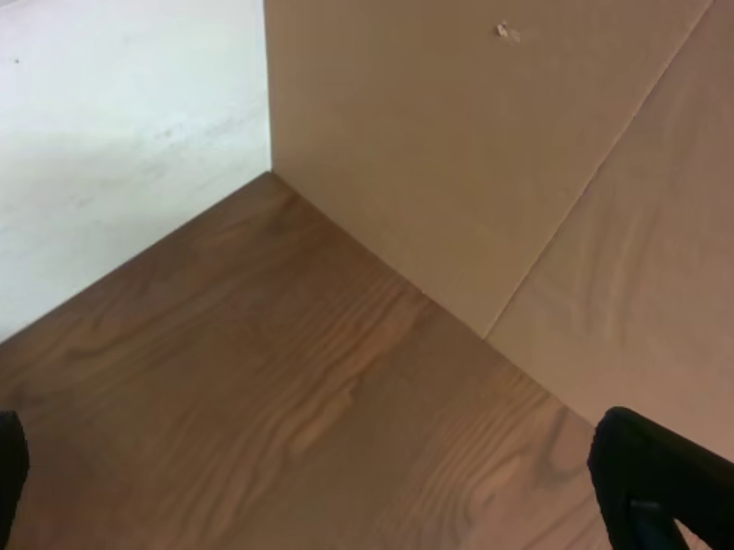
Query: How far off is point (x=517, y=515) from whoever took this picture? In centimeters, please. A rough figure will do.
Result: 54 cm
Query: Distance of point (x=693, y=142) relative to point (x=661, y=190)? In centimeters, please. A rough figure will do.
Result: 4 cm
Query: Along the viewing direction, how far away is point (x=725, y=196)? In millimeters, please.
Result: 357 mm
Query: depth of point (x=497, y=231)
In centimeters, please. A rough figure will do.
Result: 52 cm
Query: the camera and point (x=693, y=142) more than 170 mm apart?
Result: yes
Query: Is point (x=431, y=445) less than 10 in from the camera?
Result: no
